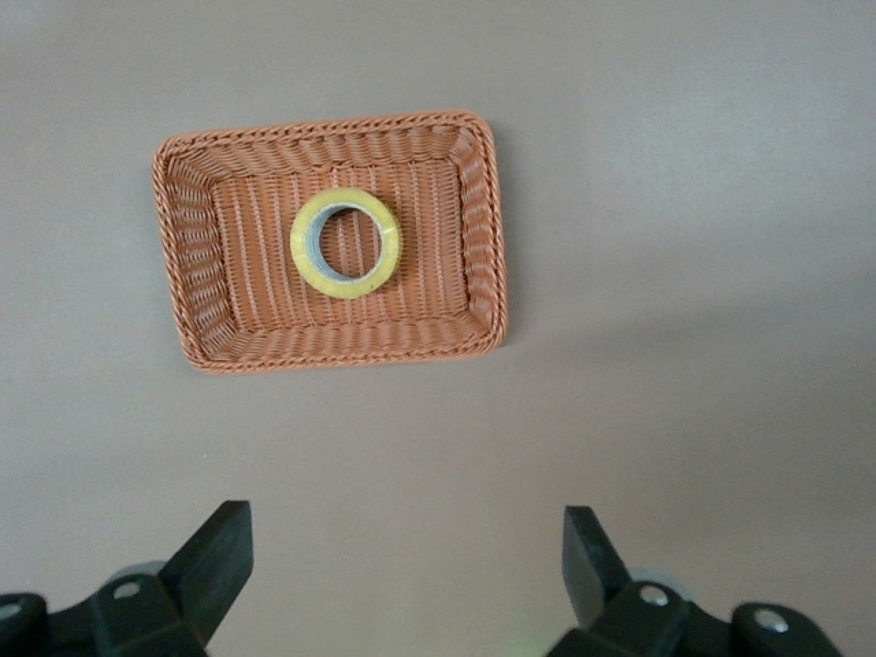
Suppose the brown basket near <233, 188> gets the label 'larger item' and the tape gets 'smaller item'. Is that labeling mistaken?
no
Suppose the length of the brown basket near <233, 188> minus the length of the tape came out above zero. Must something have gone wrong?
no
